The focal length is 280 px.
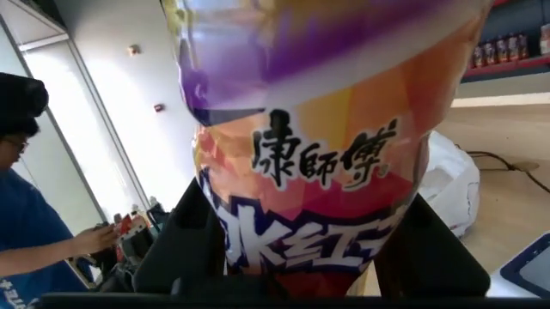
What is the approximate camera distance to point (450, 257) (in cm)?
7.1

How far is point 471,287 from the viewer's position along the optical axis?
6.5cm

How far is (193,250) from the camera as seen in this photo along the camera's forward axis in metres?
0.072

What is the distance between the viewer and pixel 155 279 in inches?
2.57

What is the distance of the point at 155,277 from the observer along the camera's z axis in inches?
2.59

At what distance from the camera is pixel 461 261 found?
0.070 metres

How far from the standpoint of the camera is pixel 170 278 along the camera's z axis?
6.5 cm

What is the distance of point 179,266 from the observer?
0.224 feet
